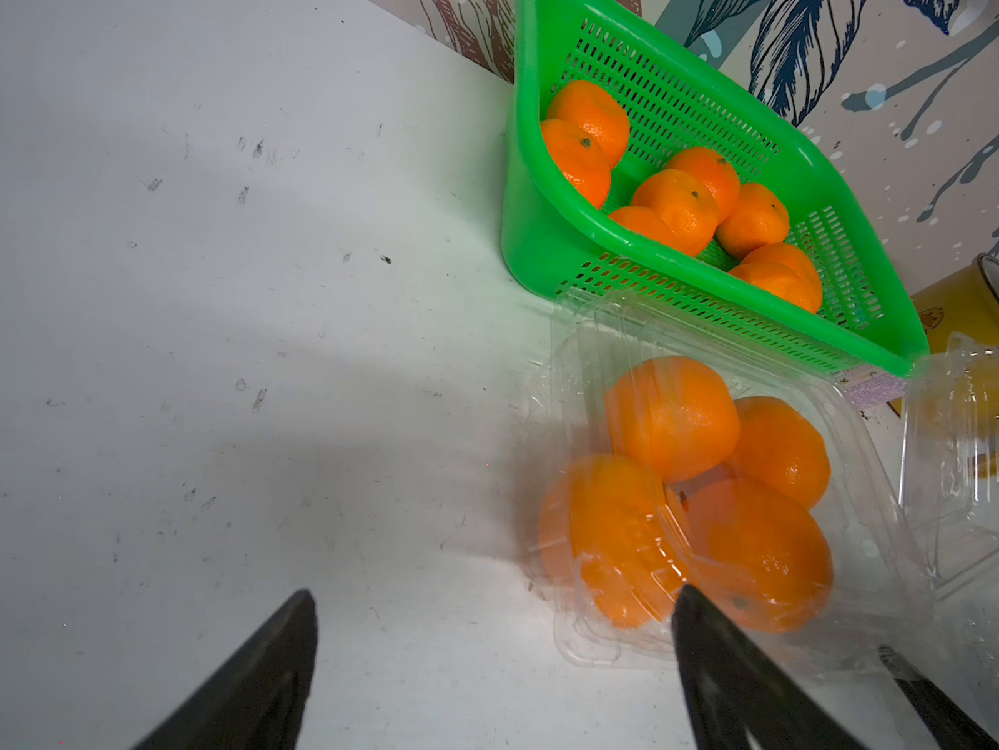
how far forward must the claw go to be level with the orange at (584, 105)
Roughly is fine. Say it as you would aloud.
Thirteen inches.
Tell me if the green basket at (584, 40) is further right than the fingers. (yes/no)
Yes.
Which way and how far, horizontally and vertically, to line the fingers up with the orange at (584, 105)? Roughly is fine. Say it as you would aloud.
Right three inches and up four inches.
